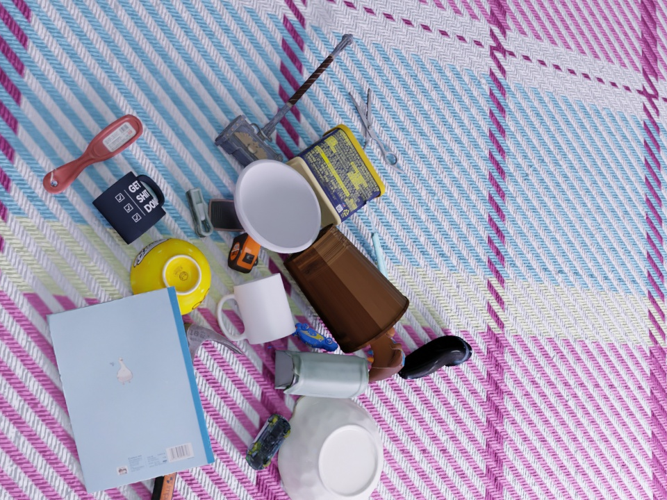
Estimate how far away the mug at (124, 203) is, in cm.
91.3
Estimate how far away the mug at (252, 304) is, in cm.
96.5
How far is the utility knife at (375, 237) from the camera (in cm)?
105.3
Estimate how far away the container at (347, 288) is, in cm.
99.7
